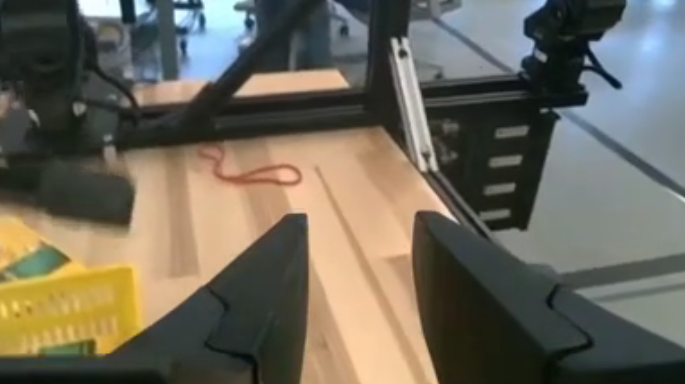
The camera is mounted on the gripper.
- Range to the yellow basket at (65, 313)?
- Approximately 14.6 inches.
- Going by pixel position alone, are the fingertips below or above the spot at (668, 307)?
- Above.
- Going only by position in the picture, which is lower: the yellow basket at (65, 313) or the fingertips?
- The yellow basket at (65, 313).
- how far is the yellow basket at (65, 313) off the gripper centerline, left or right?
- Left: 6.7 inches.
